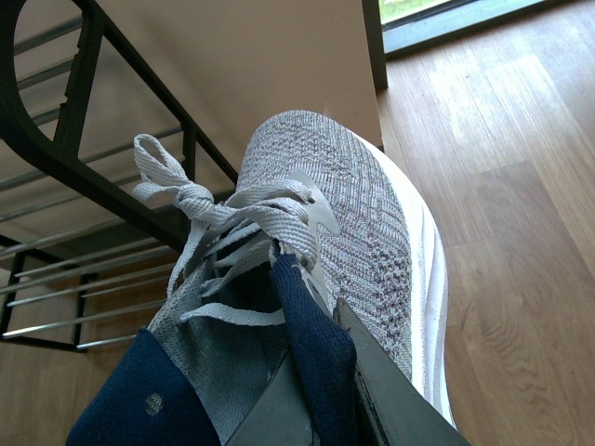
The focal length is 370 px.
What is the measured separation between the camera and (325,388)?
64mm

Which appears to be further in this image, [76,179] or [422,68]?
[422,68]

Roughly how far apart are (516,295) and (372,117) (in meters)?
0.373

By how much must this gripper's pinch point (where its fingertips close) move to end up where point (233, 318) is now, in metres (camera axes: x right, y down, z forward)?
(-0.027, 0.005, 0.011)

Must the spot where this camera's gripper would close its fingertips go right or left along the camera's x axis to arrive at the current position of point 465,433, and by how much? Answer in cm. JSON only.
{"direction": "right", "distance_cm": 24.4}

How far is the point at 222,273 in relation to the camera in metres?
0.124

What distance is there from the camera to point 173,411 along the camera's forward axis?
10.6cm

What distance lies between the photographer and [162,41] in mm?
408

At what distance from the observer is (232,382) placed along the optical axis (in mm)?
119

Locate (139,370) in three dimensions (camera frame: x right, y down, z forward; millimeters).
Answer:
(-44, 40, 103)

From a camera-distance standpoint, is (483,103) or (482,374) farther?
(483,103)

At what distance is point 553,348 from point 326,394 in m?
0.649

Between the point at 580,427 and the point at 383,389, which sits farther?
the point at 580,427

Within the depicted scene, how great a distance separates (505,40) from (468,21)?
95mm

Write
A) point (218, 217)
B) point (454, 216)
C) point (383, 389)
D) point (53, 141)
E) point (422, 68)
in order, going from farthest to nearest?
point (422, 68) > point (454, 216) > point (53, 141) > point (218, 217) > point (383, 389)

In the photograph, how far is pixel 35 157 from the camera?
0.829 feet

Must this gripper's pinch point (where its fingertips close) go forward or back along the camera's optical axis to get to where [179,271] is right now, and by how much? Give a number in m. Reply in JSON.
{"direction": "forward", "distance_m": 0.026}

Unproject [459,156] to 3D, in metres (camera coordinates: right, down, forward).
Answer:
(0.325, -0.142, 0.740)

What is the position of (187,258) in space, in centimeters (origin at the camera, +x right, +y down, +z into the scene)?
(-3.7, 1.1, 12.5)

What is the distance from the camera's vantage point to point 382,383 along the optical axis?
0.218 feet

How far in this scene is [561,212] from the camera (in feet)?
2.092

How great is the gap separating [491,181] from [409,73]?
0.344 meters

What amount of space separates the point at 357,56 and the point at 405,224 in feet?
1.297

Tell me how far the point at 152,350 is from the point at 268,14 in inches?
15.87

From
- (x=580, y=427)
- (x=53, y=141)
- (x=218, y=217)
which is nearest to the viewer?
(x=218, y=217)

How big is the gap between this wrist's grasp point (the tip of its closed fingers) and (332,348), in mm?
31

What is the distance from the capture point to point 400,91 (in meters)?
0.857
